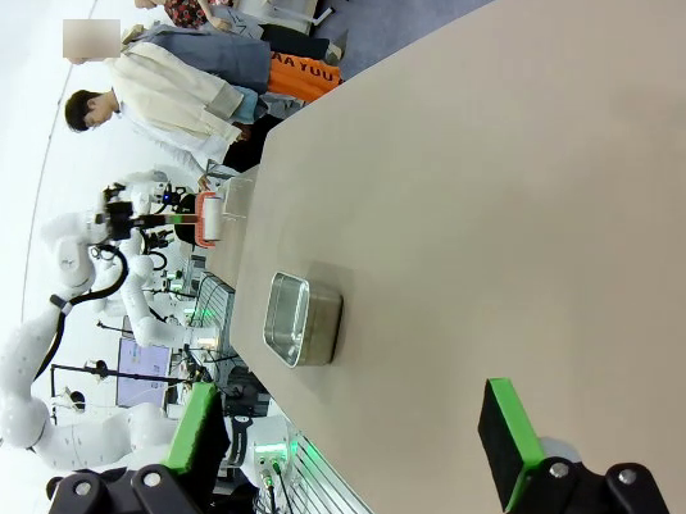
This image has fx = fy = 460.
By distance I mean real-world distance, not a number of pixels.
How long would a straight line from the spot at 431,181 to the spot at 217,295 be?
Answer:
2.141 m.
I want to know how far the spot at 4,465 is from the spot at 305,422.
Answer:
4.848 m.
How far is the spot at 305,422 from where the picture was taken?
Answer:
0.697 m.
